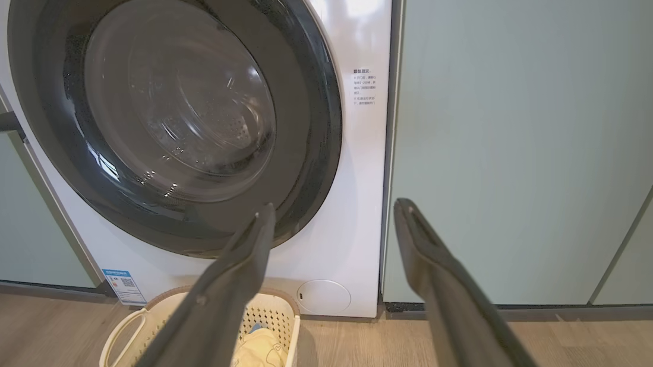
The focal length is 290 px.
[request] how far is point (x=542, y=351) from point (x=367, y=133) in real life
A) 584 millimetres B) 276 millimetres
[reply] A)
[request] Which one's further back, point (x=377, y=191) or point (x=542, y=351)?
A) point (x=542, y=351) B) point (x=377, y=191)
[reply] A)
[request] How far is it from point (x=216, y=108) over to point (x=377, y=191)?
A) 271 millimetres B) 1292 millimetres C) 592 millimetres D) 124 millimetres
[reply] A)
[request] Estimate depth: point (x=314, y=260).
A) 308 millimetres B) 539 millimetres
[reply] B)
